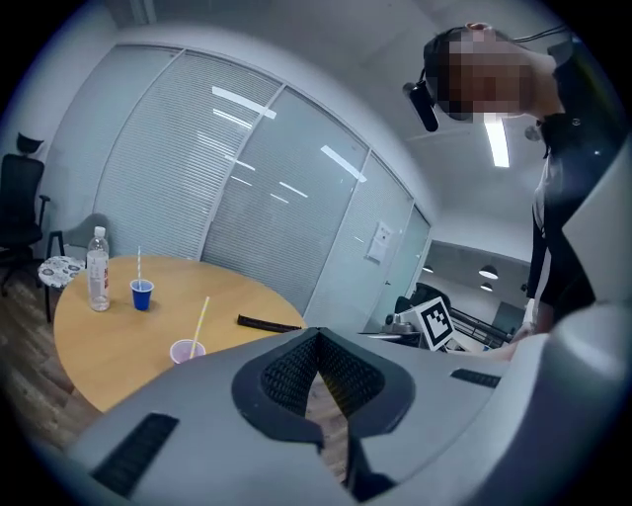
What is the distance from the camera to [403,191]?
185.9cm

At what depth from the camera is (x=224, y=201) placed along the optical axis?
39.41 inches

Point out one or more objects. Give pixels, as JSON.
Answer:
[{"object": "water bottle", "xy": [98, 282]}, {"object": "blue cup", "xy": [142, 293]}]

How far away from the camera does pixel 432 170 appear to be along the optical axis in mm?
2092

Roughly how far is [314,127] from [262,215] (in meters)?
0.960

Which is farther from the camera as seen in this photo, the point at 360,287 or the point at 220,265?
the point at 360,287

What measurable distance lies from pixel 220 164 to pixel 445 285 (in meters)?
6.594

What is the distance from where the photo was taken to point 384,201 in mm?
1718

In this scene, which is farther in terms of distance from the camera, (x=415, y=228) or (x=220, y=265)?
(x=415, y=228)

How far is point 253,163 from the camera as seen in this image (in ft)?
3.362

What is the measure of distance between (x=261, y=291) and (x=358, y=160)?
1.574m

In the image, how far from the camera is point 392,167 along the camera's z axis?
162.6cm

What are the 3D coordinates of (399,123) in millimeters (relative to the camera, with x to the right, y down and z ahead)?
(1194, -1866, 1575)

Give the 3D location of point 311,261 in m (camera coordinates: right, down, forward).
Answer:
(-0.046, 0.085, 1.447)

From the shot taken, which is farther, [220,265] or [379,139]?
[379,139]

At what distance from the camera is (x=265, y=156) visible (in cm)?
104.8

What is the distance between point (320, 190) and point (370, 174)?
702 mm

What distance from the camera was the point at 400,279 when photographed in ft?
7.456
